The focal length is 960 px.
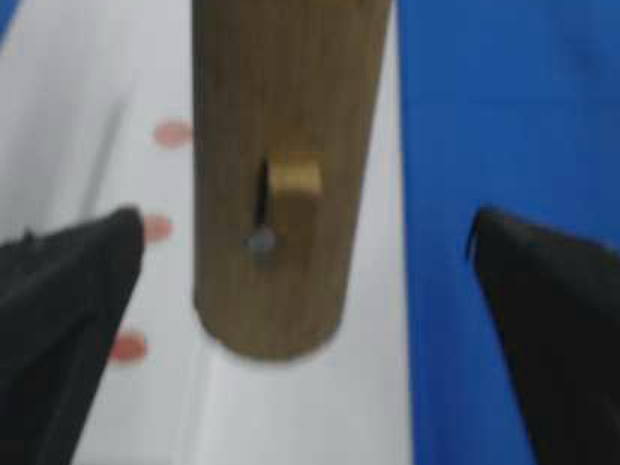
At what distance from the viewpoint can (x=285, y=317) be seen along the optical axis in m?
0.239

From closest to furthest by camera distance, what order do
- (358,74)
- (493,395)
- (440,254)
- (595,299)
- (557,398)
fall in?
1. (595,299)
2. (557,398)
3. (358,74)
4. (493,395)
5. (440,254)

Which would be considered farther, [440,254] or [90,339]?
[440,254]

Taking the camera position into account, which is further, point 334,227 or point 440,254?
point 440,254

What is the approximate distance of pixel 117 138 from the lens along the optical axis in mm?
462

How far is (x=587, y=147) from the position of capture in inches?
19.15

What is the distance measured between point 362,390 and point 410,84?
0.657 ft

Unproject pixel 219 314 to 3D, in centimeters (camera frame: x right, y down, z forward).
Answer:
(-2.3, 2.1, 24.6)

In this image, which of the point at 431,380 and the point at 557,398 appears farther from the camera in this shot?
the point at 431,380

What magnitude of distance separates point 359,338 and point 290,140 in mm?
211

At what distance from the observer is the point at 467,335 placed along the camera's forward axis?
0.408m

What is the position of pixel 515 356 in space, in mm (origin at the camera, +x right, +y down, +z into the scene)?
(31, 18, 143)

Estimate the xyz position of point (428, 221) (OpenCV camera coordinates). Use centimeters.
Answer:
(5.6, -0.5, 45.3)

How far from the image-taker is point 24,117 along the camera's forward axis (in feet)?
1.650

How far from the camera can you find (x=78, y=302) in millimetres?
135

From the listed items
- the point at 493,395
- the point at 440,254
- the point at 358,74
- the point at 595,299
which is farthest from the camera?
the point at 440,254

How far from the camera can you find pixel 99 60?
21.05 inches

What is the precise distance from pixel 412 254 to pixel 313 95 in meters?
0.249

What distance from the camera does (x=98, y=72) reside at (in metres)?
0.527

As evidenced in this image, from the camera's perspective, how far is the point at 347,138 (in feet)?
0.691

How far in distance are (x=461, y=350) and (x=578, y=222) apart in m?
0.096

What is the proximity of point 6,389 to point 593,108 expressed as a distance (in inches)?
16.82

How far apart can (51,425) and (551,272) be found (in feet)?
0.232
